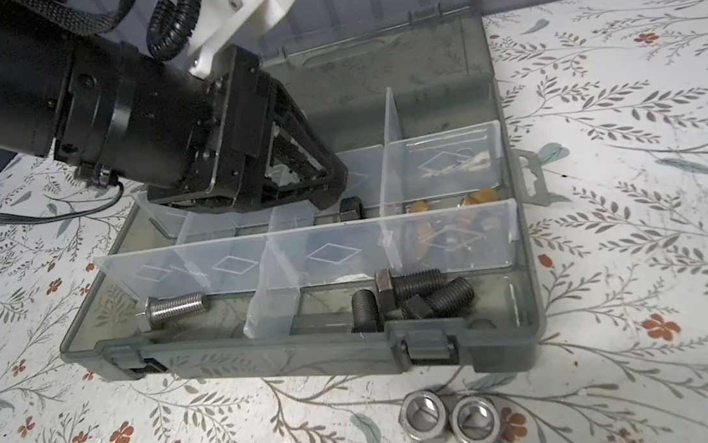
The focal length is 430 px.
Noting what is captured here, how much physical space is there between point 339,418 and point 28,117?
0.671ft

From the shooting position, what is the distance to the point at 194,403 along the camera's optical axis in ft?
0.921

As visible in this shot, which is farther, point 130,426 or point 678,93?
point 678,93

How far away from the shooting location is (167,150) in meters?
0.196

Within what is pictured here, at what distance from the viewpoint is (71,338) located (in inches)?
11.25

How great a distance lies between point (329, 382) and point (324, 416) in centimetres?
1.9

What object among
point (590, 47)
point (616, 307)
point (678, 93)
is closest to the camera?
point (616, 307)

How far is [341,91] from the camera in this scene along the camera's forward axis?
1.513 ft

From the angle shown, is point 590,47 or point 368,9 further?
point 368,9

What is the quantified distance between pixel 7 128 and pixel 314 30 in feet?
1.500

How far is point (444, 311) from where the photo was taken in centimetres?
25.2

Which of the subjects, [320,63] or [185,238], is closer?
[185,238]

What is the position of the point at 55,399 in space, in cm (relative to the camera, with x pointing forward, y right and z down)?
(31.7, -22.8, 12.7)

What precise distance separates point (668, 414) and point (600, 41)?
29.5 centimetres

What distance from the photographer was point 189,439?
10.48 inches

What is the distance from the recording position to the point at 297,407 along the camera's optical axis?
259mm

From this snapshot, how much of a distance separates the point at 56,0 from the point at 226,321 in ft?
0.707

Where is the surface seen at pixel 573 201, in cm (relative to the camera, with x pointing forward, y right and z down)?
(29.2, 14.2, -1.2)

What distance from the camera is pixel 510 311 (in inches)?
10.10

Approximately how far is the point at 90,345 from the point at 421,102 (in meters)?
0.296

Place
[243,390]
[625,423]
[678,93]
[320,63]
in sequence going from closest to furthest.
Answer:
1. [625,423]
2. [243,390]
3. [678,93]
4. [320,63]

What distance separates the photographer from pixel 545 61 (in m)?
0.390

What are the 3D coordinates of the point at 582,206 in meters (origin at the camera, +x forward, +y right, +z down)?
(0.289, 0.146, -0.009)
